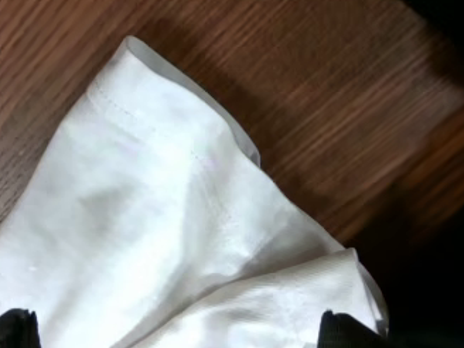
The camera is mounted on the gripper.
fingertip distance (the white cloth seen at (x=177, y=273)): 8.6 cm
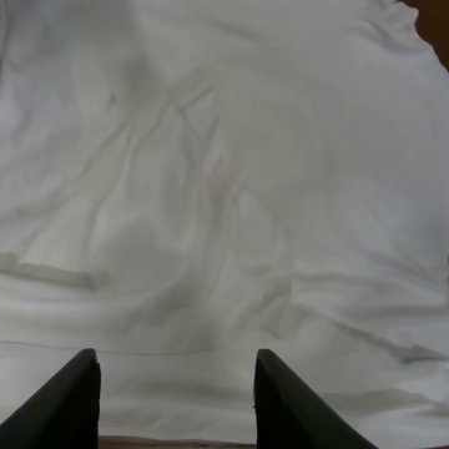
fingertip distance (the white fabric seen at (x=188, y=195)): 17.1 cm
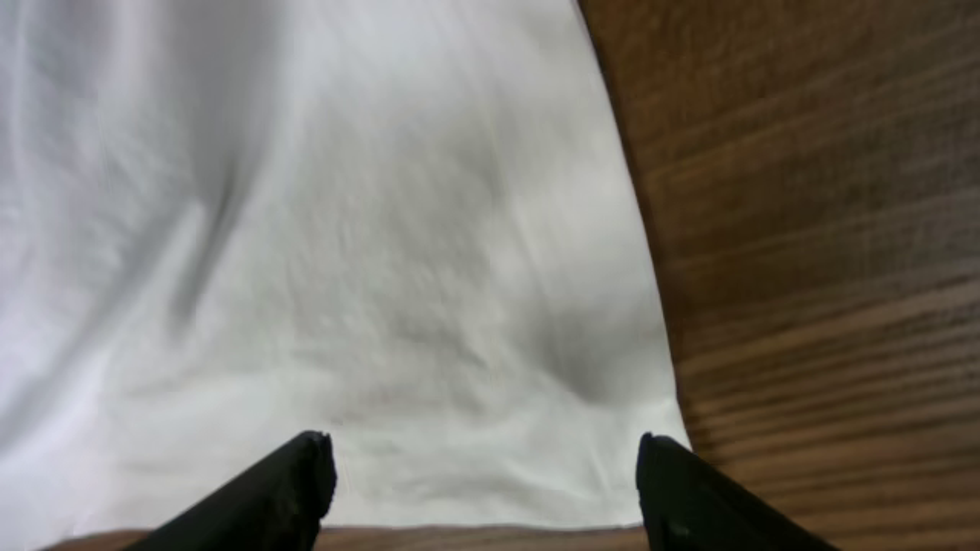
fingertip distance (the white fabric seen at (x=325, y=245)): 7.2 cm
